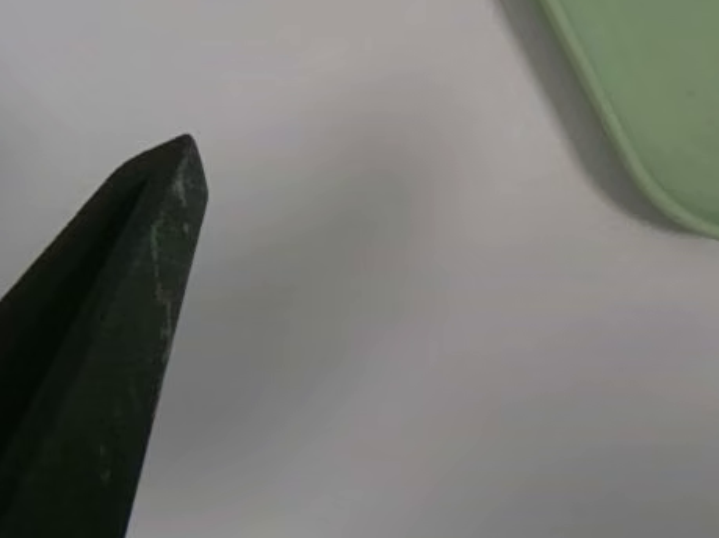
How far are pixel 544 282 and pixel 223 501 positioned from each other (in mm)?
89

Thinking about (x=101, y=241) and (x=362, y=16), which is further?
(x=362, y=16)

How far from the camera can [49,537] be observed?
0.274 feet

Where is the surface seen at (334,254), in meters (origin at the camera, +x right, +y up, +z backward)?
(-0.005, 0.004, -0.233)

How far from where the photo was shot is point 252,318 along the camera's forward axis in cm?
23.5

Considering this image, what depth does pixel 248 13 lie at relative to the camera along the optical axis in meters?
0.23

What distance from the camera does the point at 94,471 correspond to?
0.304 ft

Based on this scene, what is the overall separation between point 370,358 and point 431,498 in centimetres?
3.6

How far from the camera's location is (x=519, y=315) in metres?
0.23

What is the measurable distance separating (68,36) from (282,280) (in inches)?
2.82

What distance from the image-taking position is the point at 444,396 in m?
0.23

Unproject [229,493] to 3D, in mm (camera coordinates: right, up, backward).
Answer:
(-28, -51, -239)

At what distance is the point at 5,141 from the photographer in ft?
0.77

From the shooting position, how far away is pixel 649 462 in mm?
235

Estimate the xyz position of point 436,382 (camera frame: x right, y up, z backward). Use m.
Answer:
(0.019, -0.026, -0.235)

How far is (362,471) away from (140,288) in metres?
0.14

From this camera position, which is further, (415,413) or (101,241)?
(415,413)

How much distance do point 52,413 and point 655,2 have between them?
182mm

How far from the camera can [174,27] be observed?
23.0 cm

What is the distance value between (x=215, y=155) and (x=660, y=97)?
0.335 ft
